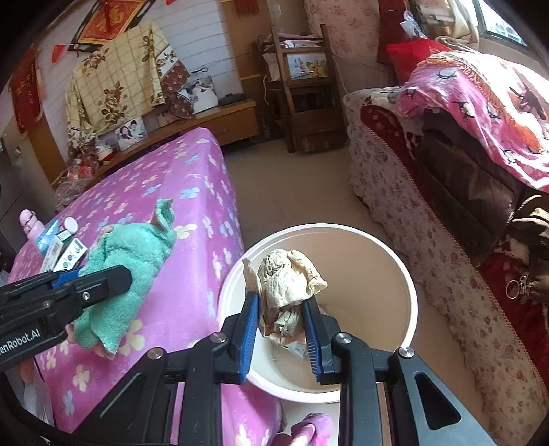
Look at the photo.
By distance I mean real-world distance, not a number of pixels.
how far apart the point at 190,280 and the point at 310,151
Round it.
135 centimetres

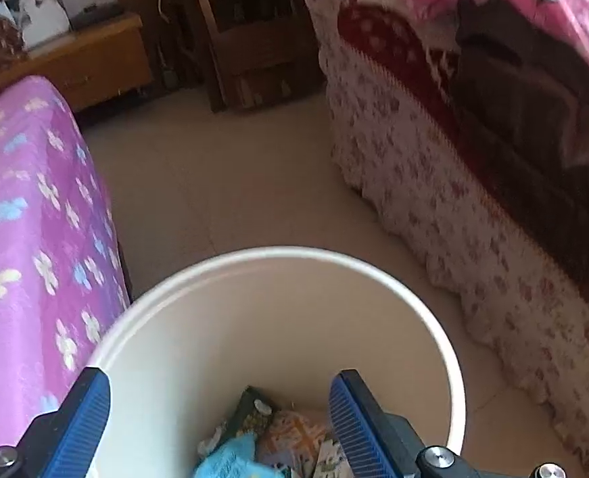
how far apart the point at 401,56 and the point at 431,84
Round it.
6 centimetres

